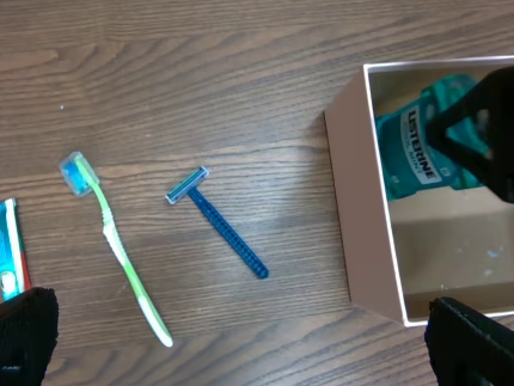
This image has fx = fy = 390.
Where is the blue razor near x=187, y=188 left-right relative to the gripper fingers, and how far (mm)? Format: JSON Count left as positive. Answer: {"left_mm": 47}
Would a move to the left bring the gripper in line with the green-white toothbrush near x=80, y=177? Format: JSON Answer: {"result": true}
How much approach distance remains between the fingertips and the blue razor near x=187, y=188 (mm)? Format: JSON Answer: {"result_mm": 234}
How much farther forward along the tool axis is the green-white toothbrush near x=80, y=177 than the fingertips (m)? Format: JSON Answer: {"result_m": 0.239}
